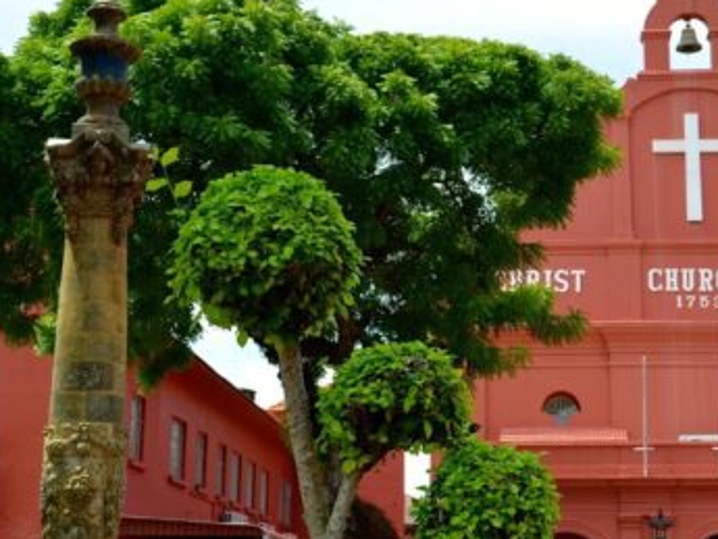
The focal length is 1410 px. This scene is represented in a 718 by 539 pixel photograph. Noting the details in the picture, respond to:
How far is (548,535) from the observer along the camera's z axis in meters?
11.9

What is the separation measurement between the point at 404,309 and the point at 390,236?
874mm

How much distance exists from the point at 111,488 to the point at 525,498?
140 inches

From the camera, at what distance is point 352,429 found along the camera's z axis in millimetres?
11948

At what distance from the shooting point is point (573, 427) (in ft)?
92.7

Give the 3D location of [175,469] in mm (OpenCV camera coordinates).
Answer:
(-3517, 3843, 27480)

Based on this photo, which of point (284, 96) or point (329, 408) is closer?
point (329, 408)

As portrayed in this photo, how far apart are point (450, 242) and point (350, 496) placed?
4.63 m

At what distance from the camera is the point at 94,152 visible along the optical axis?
10.3 meters

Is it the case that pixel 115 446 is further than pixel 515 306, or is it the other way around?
pixel 515 306

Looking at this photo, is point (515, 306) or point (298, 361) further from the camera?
point (515, 306)

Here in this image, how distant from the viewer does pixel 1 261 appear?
53.7 ft

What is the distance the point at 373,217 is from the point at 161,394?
1137 centimetres

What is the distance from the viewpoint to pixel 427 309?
16.5 m

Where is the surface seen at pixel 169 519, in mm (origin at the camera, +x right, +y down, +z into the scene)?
(-3238, 4279, 24504)

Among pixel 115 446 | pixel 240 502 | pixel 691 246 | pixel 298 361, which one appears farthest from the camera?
pixel 240 502

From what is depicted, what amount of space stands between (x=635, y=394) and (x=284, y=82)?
50.6 feet

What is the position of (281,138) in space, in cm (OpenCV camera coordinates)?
(-81, -138, 1480)

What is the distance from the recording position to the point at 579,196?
95.7 feet

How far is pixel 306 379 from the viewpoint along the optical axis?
15.9 metres

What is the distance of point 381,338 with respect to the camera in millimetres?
16760

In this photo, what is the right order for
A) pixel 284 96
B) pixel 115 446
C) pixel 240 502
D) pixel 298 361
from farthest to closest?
pixel 240 502, pixel 284 96, pixel 298 361, pixel 115 446

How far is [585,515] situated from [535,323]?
998cm
